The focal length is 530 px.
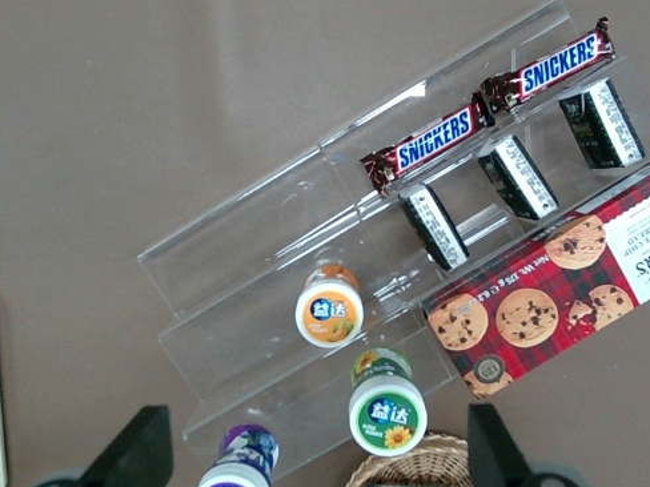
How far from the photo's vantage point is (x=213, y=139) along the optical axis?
57.6 centimetres

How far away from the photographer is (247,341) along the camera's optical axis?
23.62 inches

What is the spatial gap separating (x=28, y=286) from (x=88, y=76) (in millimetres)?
239

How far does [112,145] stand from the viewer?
0.580 meters

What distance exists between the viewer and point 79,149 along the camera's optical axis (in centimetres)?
58.2

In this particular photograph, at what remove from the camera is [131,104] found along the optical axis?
0.573m

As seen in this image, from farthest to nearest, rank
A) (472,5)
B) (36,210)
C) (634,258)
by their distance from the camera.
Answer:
(36,210) > (472,5) > (634,258)

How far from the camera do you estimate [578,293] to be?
0.403 meters

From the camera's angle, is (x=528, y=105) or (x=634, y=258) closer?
(x=634, y=258)

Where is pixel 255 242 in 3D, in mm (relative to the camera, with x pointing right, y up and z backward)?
(-77, 1, -589)

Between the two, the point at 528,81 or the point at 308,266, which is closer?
the point at 528,81

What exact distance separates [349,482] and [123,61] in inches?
20.46

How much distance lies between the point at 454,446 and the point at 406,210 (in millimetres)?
305

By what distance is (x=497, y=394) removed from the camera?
0.596 m

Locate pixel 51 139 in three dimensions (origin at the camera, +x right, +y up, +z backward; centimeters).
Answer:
(-29.0, 11.2, -58.2)

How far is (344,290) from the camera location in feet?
1.308

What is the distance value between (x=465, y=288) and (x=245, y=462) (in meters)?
0.218

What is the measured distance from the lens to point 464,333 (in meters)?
0.420

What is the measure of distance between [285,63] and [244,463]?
390 mm

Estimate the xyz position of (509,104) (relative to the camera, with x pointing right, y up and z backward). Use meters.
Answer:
(0.158, 0.119, -0.441)

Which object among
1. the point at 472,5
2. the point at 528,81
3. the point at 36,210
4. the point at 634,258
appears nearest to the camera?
the point at 634,258

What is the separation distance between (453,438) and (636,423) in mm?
216

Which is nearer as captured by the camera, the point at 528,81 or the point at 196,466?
the point at 528,81
